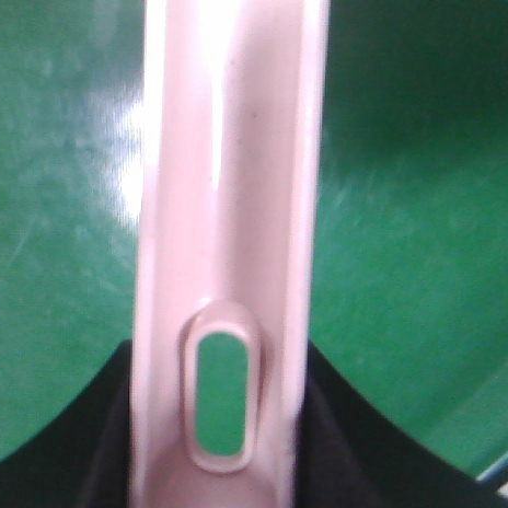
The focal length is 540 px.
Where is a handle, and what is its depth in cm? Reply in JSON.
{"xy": [228, 219], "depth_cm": 11.2}
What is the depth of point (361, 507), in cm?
6.3
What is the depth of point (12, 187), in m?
0.217
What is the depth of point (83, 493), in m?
0.064
